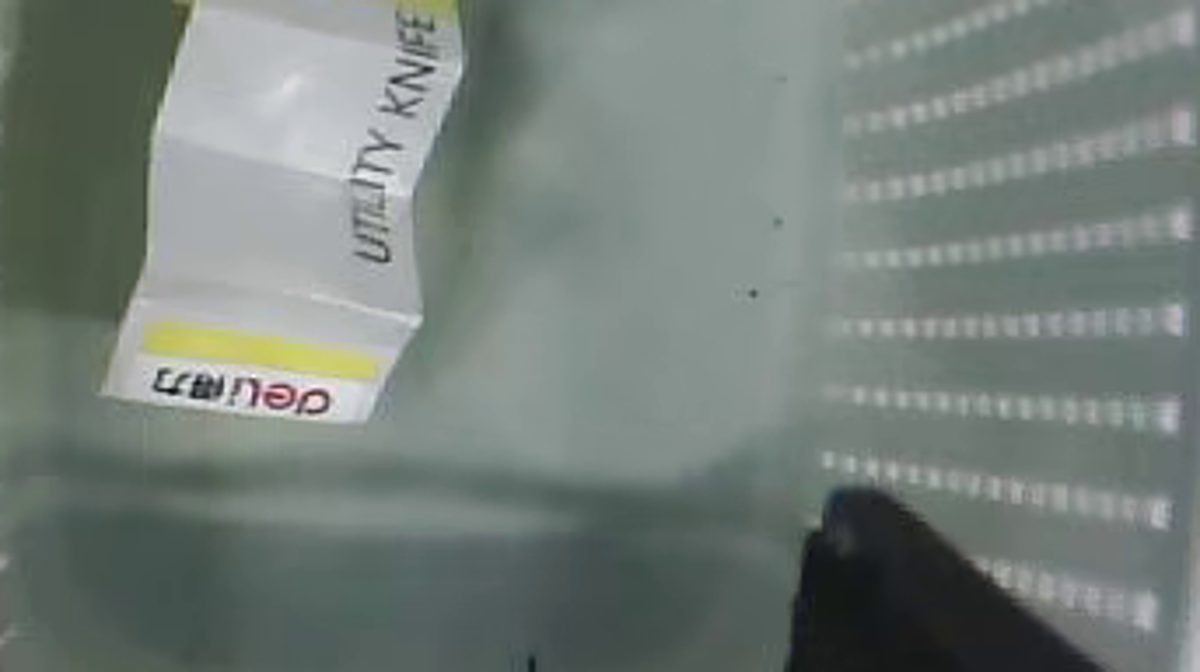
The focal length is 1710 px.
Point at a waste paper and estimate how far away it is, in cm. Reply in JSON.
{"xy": [288, 183], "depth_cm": 22.8}
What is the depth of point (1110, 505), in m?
0.197
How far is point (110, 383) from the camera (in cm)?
23.1
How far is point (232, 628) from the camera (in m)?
0.257
